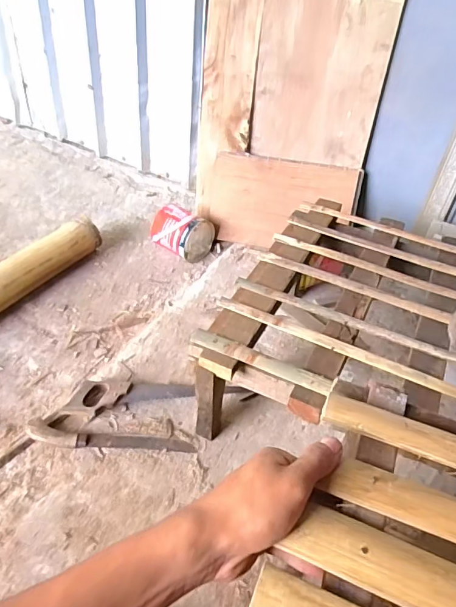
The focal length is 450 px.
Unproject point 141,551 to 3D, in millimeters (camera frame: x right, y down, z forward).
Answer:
(-54, 154, 278)

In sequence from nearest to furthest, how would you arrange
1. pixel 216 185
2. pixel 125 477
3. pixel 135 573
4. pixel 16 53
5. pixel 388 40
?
pixel 135 573
pixel 125 477
pixel 388 40
pixel 216 185
pixel 16 53

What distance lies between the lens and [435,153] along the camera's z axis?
4.206 feet

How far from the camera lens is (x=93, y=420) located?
1.016m

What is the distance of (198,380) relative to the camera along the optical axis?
885mm

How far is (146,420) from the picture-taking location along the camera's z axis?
40.68 inches

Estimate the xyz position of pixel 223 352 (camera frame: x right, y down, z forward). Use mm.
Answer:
(-8, 86, 784)

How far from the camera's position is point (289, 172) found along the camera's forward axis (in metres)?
1.431

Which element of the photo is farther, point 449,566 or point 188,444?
point 188,444

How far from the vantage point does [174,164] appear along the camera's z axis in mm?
1938

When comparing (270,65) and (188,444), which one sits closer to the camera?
(188,444)

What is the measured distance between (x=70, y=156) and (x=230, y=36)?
1.073m

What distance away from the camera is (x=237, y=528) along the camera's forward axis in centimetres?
28.8

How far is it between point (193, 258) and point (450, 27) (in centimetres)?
95.2

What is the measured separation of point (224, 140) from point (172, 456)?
1.045m

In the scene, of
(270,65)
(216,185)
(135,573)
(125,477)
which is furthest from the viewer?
(216,185)

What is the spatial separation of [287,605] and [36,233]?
1.641 m

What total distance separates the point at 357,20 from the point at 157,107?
880mm

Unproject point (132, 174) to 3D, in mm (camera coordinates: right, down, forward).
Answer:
(-427, -580, 2007)

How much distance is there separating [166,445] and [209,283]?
1.864 feet

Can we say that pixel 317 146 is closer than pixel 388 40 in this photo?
No

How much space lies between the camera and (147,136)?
1878 mm

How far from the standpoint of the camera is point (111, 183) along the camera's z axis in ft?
6.400
